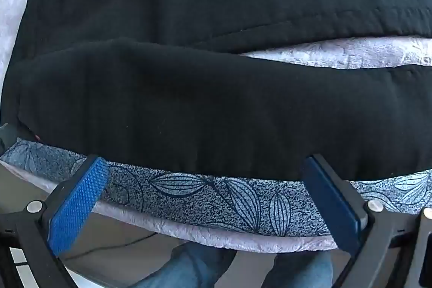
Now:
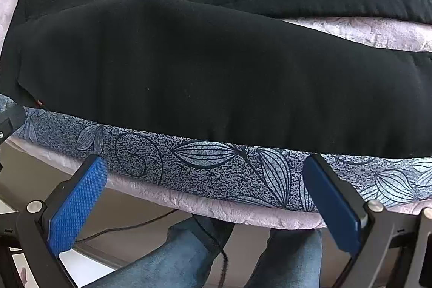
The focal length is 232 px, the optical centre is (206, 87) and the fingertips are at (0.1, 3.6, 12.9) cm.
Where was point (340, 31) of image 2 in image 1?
[310, 58]
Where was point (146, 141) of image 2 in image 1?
[127, 172]
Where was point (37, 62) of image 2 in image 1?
[33, 99]
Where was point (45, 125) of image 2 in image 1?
[43, 158]
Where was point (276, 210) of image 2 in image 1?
[251, 235]
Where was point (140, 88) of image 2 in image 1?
[120, 125]
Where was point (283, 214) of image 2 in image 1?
[260, 238]
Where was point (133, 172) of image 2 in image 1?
[119, 200]
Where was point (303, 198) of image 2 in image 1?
[274, 224]
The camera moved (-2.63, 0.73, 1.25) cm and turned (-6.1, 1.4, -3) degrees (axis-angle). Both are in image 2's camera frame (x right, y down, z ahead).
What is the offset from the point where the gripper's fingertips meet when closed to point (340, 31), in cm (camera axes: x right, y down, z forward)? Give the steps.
Same point in image 1: (310, 58)
Lens distortion: too large to triangulate
Depth ≈ 16.2 cm
Right of the camera ≈ 11.0 cm
Down from the camera ≈ -4.6 cm
From the fingertips = (right, down, depth) - fingertips = (11.0, -4.6, 16.2) - (0.1, 3.6, 12.9) = (10.9, -8.2, 3.3) cm
If I closed now, would that point be between the fingertips? no
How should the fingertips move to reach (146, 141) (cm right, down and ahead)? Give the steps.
Same point in image 1: (127, 172)
Lens distortion: too large to triangulate
Depth ≈ 15.9 cm
Right of the camera ≈ -4.3 cm
Down from the camera ≈ 3.8 cm
From the fingertips = (right, down, depth) - fingertips = (-4.3, 3.8, 15.9) - (0.1, 3.6, 12.9) = (-4.4, 0.2, 3.0) cm
If I closed now, would that point be between the fingertips? no
